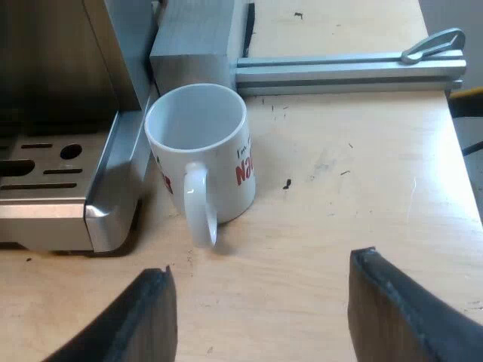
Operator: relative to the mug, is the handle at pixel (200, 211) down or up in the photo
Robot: down
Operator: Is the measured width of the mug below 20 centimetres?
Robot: yes
